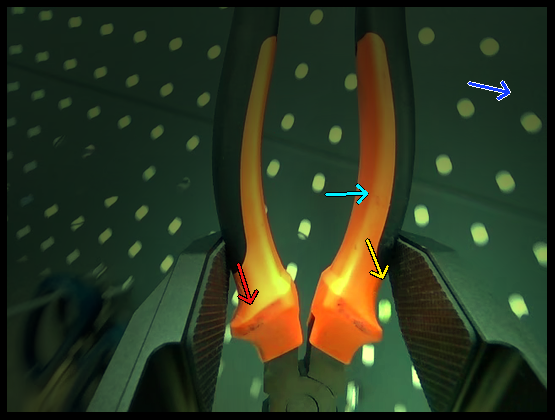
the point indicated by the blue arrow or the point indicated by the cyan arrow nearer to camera In this photo, of the point indicated by the blue arrow and the point indicated by the cyan arrow, the one closer to the camera is the point indicated by the cyan arrow.
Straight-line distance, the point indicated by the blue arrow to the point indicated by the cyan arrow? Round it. The point indicated by the blue arrow and the point indicated by the cyan arrow sit about 10 centimetres from each other.
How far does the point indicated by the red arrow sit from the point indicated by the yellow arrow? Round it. The direct distance between the point indicated by the yellow arrow and the point indicated by the red arrow works out to 3 centimetres.
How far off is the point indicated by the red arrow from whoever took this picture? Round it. In camera coordinates, the point indicated by the red arrow has a depth of 8 centimetres.
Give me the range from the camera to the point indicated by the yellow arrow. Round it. The camera sees the point indicated by the yellow arrow at a depth of 9 centimetres.
